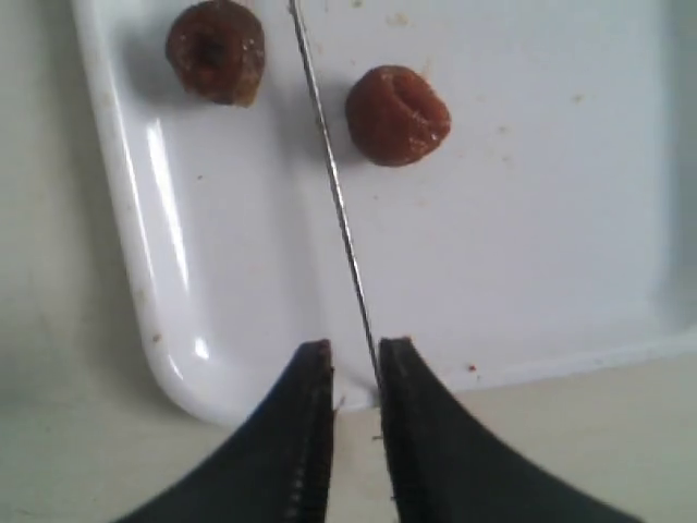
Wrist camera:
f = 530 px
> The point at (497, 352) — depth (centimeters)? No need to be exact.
The camera is 18 centimeters from the point at (497, 352).
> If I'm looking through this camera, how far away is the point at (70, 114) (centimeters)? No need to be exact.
Depth: 16 centimeters.
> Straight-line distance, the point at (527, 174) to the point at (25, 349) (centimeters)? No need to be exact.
About 17 centimeters, straight-line.
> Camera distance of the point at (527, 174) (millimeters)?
Maybe 173 millimeters.
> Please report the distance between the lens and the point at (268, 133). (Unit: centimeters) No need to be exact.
It's roughly 16 centimeters from the lens.
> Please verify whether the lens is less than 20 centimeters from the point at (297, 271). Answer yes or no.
yes
